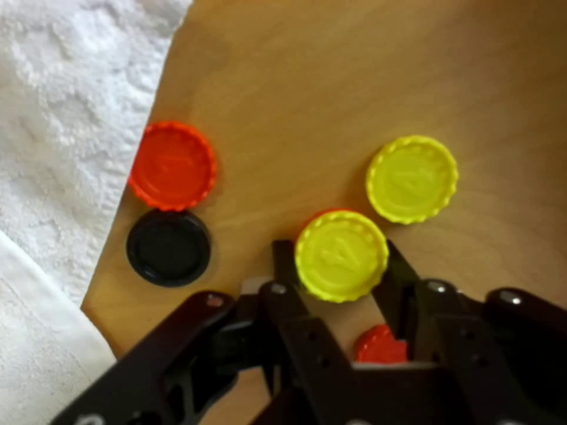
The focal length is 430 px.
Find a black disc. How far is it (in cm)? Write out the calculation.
Position in the image: (168, 236)
Edges: (126, 248), (209, 248)
Size in the image = 209 - 126 = 83 px
Actual size ≈ 3.1 cm
Distance = focal length · actual size / size in the image = 430 · 3.1 / 83 = 16.1 cm
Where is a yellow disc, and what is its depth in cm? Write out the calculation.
Position in the image: (412, 175)
Edges: (369, 200), (453, 158)
Size in the image = √((453 - 369)² + (200 - 158)²) = 94 px
Actual size ≈ 3.2 cm
Distance = focal length · actual size / size in the image = 430 · 3.2 / 94 = 14.6 cm
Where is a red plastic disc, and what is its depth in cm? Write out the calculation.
Position in the image: (173, 173)
Edges: (162, 209), (189, 126)
Size in the image = √((189 - 162)² + (209 - 126)²) = 87 px
Actual size ≈ 3.2 cm
Distance = focal length · actual size / size in the image = 430 · 3.2 / 87 = 15.8 cm
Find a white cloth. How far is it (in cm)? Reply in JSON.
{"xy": [19, 78], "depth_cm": 12.0}
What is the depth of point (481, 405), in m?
0.074
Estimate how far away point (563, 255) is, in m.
0.171
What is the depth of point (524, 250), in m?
0.170
